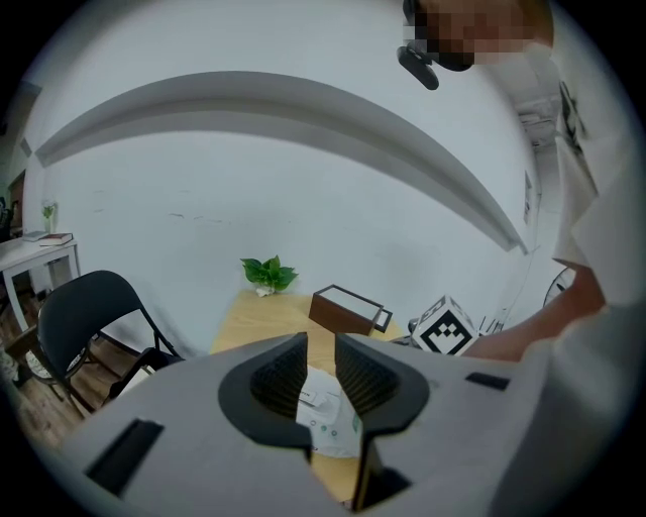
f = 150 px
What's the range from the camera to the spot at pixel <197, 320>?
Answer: 578 mm
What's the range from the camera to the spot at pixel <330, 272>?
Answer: 656 mm
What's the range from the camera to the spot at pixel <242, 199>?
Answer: 514 mm
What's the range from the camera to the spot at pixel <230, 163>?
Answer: 469 mm
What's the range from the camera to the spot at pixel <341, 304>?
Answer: 463 mm
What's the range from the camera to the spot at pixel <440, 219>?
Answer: 724 mm
